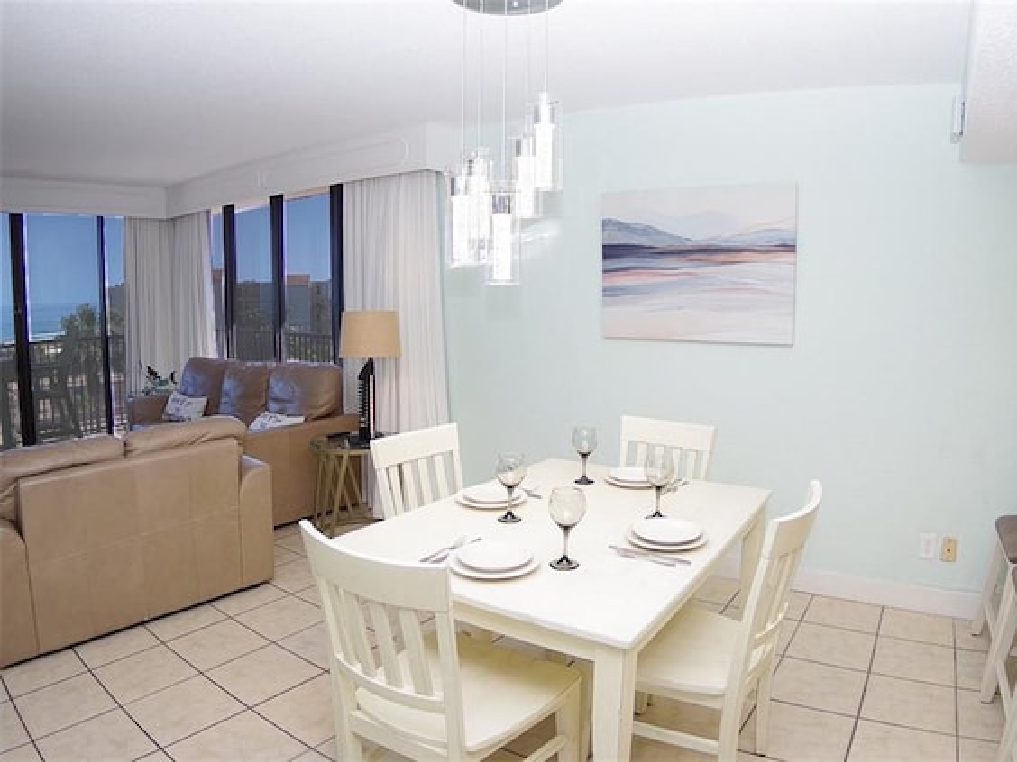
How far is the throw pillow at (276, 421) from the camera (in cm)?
488.3
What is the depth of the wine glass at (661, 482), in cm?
229.7
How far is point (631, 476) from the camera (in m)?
2.75
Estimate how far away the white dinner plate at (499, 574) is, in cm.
186.3
